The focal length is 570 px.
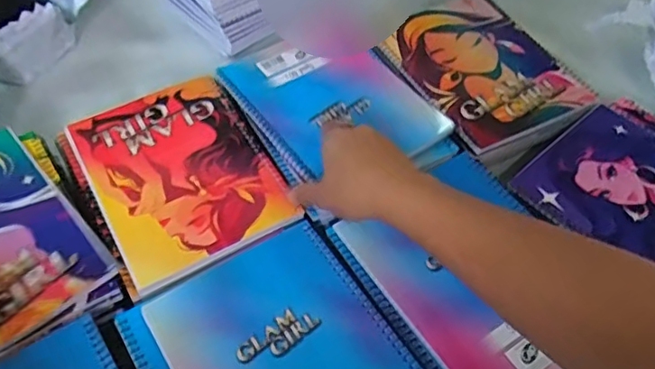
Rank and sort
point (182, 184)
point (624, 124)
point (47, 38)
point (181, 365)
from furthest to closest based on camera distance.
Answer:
point (47, 38) > point (624, 124) > point (182, 184) > point (181, 365)

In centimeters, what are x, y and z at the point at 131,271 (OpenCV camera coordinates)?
(-15.4, 6.8, 44.7)

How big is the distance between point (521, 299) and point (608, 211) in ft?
0.713

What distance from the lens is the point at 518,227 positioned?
1.097ft

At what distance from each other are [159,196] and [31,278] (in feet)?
0.380

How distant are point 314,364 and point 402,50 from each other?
34.3cm

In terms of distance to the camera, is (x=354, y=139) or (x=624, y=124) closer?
(x=354, y=139)

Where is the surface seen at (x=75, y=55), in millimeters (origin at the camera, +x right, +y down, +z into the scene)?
(-290, -148, 654)

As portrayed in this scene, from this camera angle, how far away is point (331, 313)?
42.6cm

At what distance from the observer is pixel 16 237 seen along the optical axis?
0.455 meters

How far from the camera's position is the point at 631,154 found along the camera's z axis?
1.708ft

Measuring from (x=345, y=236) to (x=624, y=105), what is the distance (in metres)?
0.330

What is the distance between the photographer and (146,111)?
1.799ft

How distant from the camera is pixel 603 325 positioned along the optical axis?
28.6 centimetres

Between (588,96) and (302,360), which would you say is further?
(588,96)

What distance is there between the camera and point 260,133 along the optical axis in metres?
0.533

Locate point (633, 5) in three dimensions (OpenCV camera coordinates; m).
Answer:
(0.314, -0.183, 0.583)

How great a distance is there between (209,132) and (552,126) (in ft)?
1.089

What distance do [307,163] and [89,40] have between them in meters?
0.344

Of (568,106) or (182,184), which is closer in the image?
(182,184)

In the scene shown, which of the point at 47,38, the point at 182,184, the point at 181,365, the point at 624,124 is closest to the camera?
the point at 181,365

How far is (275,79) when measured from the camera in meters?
0.573

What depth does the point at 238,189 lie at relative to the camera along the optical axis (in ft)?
1.627
